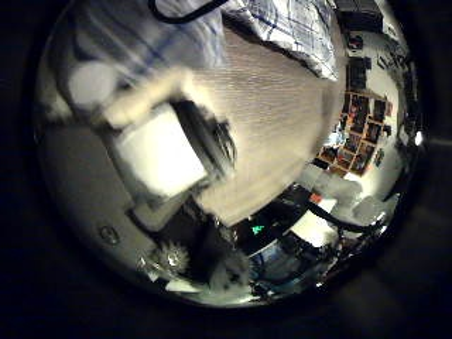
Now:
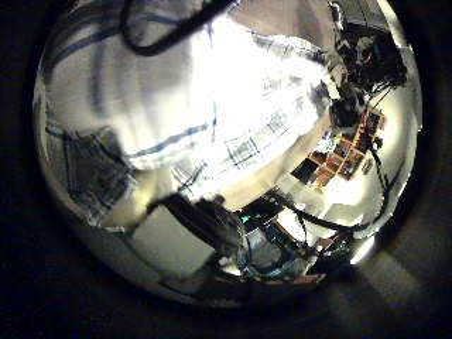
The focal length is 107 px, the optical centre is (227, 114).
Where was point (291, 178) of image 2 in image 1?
[314, 168]
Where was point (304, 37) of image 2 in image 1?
out of view
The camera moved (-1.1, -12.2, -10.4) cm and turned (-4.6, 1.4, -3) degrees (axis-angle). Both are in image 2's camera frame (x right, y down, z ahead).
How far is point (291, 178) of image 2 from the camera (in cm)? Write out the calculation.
Same point in image 1: (314, 168)
Lens distortion: too large to triangulate
Estimated depth ≈ 41.4 cm
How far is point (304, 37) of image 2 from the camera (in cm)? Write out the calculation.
Same point in image 1: out of view, so can't triangulate
Estimated depth ≈ 16.4 cm
